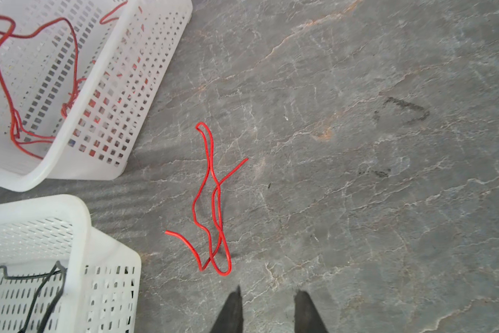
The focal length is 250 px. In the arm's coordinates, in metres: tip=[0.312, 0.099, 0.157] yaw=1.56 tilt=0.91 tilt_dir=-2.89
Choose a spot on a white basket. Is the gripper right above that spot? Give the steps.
White basket: pixel (23, 234)
Where the gripper would land: (318, 288)
Offset right in the image ≈ -0.271 m
Offset up in the image ≈ 0.046 m
Image right, in the arm's axes = (cos(yaw), sin(yaw)) = (cos(1.56), sin(1.56)) = (0.011, 1.000)
Image up, in the arm's axes = (-sin(yaw), cos(yaw)) = (-1.000, 0.011)
Move = offset right × image right + offset up × image up = -0.271 × (0.011, 1.000) + 0.046 × (-1.000, 0.011) = (-0.049, -0.270) m
Goal = tip + move = (0.312, 0.099) + (-0.049, -0.270) = (0.263, -0.171) m
Distance to move = √((-0.049)² + (-0.270)²) = 0.274 m
Lined up (within 0.02 m)? 0.274 ≥ 0.02, so no
